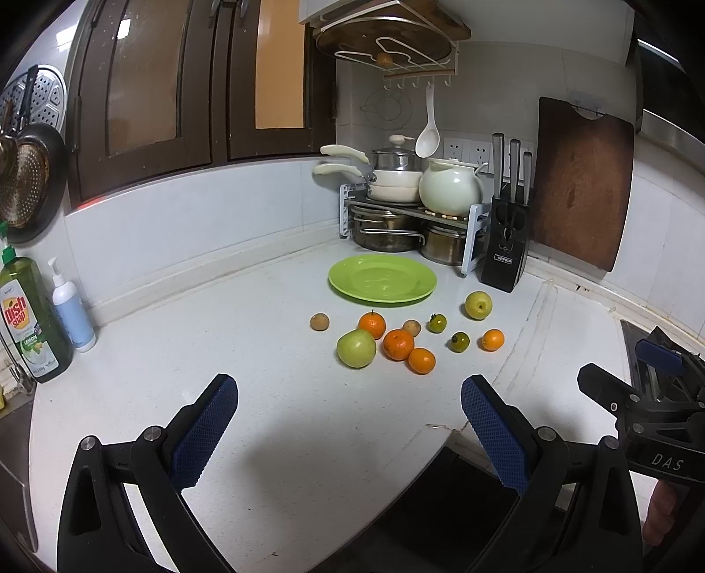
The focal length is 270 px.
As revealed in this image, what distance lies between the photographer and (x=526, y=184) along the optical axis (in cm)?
39.4

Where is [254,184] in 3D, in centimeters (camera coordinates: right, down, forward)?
(-22.6, -26.9, 58.1)

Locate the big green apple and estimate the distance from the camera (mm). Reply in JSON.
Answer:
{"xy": [357, 347], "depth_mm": 326}

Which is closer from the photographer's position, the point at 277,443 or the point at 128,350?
the point at 277,443

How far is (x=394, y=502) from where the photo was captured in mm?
194

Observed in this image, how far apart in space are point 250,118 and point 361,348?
2.061 feet

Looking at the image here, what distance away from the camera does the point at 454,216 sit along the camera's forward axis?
1.862 ft

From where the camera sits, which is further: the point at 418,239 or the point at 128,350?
the point at 418,239

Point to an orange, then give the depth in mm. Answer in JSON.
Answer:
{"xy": [398, 344], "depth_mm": 344}

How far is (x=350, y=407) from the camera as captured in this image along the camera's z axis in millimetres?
289

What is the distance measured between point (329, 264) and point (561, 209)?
23.86 inches

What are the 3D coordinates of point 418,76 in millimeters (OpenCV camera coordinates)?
(190, -608, 541)

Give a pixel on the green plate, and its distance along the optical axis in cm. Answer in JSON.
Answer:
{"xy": [382, 280], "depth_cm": 56.7}

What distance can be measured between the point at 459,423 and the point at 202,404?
10.75 inches

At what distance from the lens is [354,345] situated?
327 mm

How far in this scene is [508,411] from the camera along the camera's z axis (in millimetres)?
75

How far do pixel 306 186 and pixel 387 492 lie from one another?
699 millimetres

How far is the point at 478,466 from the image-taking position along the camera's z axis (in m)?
0.23

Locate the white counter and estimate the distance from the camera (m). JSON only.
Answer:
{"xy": [247, 352], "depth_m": 0.367}

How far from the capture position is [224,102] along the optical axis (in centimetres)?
48.2

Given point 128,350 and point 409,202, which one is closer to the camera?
point 128,350
